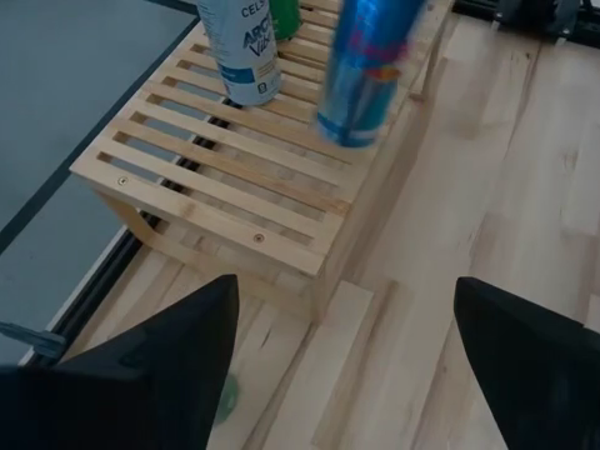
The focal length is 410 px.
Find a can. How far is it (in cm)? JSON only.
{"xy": [361, 69], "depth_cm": 25.1}
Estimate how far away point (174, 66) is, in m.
0.43
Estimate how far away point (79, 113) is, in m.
1.80
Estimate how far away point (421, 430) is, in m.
0.41
